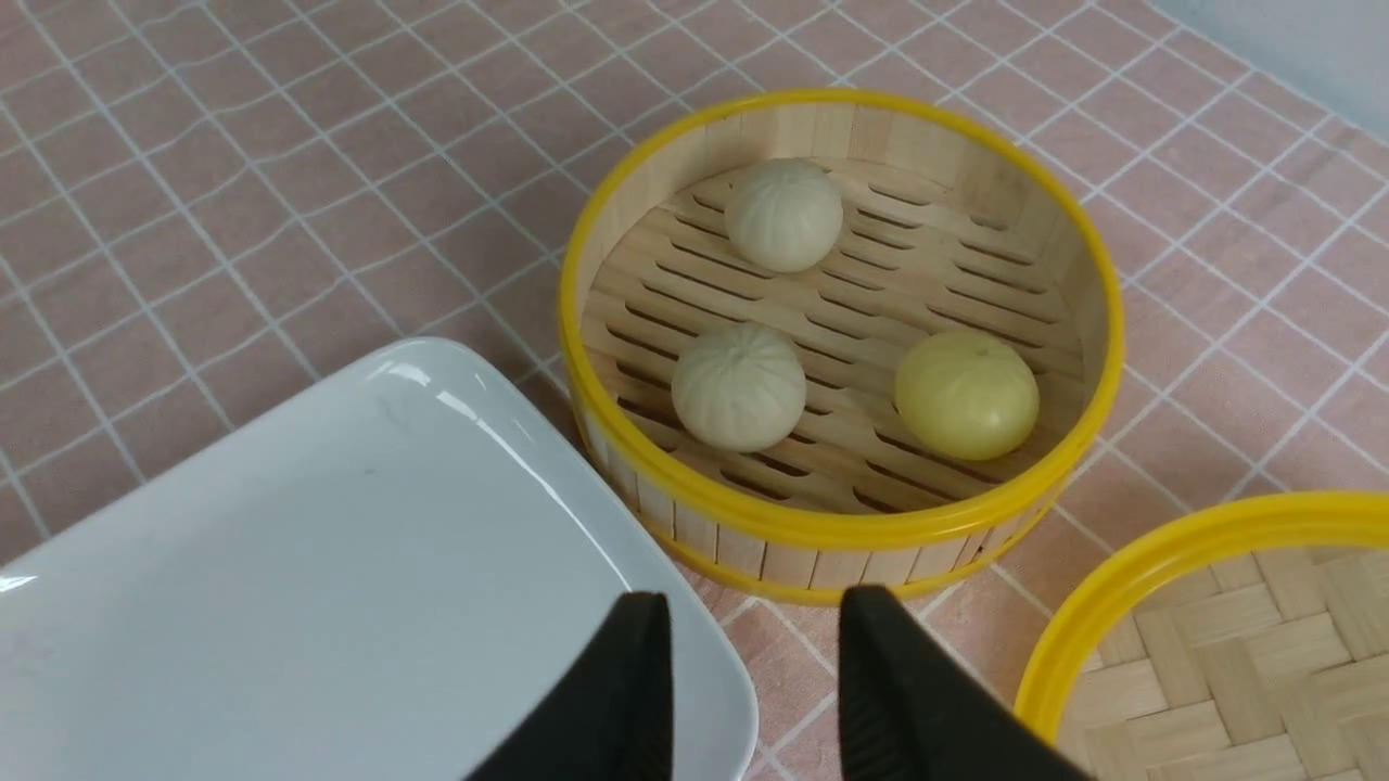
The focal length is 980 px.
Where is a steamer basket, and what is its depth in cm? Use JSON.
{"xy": [803, 519], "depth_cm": 33.8}
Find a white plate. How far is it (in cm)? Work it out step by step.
Position in the image: (316, 614)
Edges: (18, 560), (667, 560)
Apparent span = 667 - 18 = 649 px
Physical span ≈ 24.5 cm
Depth = focal length * physical span / apparent span = 980 * 24.5 / 649 = 37.0 cm
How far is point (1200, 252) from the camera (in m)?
0.496
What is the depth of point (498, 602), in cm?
38.4
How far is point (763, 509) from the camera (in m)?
0.340
